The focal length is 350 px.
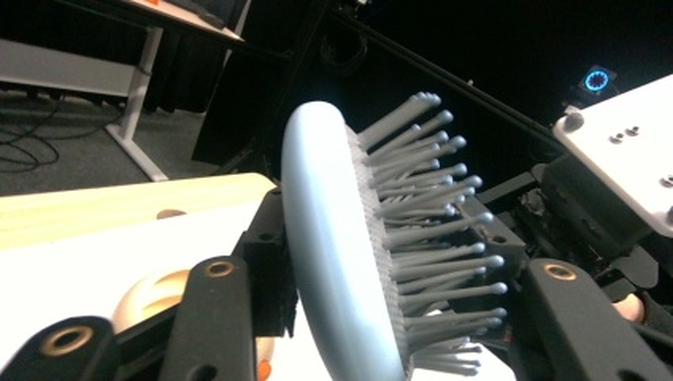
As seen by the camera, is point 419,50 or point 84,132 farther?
point 84,132

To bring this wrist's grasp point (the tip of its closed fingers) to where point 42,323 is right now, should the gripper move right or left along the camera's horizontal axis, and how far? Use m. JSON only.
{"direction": "left", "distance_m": 0.235}

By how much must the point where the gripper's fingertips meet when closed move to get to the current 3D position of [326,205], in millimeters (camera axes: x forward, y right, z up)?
(-47, -12, 5)

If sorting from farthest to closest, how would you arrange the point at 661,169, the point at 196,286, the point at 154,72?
the point at 154,72 > the point at 661,169 > the point at 196,286

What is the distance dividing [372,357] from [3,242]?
1.338 feet

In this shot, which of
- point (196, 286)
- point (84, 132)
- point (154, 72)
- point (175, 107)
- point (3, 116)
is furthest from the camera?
point (175, 107)

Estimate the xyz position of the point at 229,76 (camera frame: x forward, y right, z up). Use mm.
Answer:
(1493, -466, 494)

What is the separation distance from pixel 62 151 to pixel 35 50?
1.300ft

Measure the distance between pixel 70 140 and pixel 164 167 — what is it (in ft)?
1.27

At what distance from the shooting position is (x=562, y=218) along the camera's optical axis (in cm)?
17.0

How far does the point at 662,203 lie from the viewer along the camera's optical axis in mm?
118

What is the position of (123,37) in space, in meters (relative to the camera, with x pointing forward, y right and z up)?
(1.466, -0.916, 0.658)

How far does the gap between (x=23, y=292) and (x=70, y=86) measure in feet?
4.86

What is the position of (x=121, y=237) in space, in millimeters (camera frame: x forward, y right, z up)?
(367, -231, -50)

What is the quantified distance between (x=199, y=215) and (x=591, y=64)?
1.18 m

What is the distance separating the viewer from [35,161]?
4.280ft

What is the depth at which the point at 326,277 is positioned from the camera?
0.207ft

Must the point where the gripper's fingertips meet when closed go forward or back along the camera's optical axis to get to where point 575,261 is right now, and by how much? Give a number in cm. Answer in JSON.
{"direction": "forward", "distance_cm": 4.6}

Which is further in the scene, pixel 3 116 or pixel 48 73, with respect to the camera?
pixel 3 116

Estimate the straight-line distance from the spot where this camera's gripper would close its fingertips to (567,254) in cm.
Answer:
11.2

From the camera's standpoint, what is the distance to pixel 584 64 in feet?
3.38

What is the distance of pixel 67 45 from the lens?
1350mm

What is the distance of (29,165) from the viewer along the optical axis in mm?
1270

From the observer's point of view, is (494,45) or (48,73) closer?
(494,45)

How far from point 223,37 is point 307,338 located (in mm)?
1095

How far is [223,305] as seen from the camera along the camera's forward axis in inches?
2.39

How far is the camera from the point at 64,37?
1327 mm
